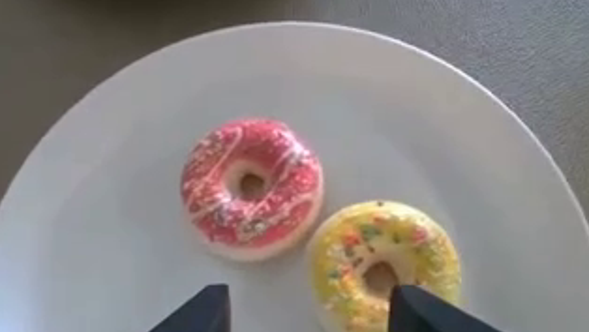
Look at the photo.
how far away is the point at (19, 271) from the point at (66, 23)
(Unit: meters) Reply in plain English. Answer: The real-world distance between the point at (66, 23) and the point at (19, 271) is approximately 0.118 meters.
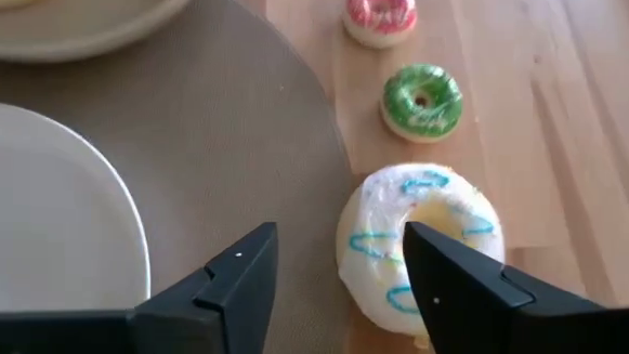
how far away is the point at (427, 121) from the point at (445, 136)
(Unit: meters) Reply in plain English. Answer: The real-world distance between the point at (445, 136) and the point at (427, 121) is approximately 0.025 meters.
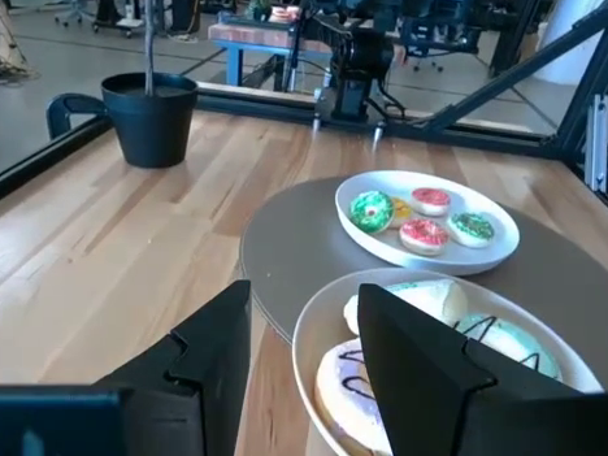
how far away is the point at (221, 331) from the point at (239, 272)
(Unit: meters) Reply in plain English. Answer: The real-world distance between the point at (239, 272) and the point at (221, 331) is approximately 0.314 meters.
